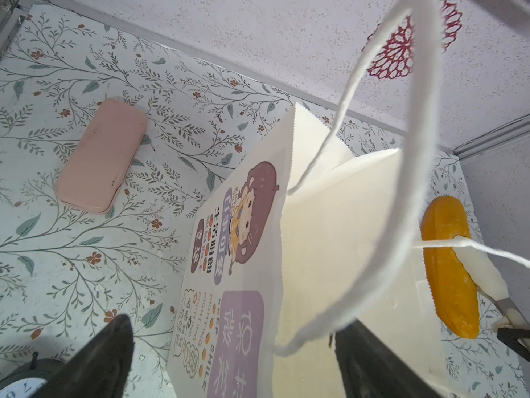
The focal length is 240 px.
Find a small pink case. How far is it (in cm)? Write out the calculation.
Location: (91, 177)
Edge pixels: (76, 207), (128, 105)
Apparent size = sqrt((128 - 76)**2 + (207 - 105)**2) = 114 px
Real size ~ 16.1 cm
Distance from the camera = focal length * real size / apparent size = 240 * 16.1 / 114 = 33.9 cm
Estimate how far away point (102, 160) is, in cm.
34.5
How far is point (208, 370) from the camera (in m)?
0.190
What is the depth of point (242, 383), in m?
0.137
